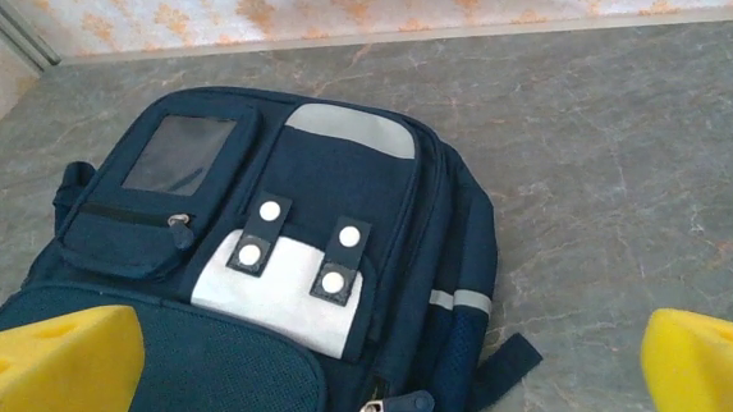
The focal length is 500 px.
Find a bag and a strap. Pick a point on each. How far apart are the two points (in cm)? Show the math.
Bag: at (299, 247), depth ≈ 34.5 cm
Strap: at (502, 371), depth ≈ 34.5 cm
Difference across the image ≈ 16.4 cm
Depth difference = 34.5 − 34.5 = 0.0 cm
Distance = √(difference across the image² + depth difference²) = √(16.4² + 0.0²) = 16.4 cm
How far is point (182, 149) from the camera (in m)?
0.415
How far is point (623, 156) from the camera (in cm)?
43.2
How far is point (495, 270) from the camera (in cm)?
35.8
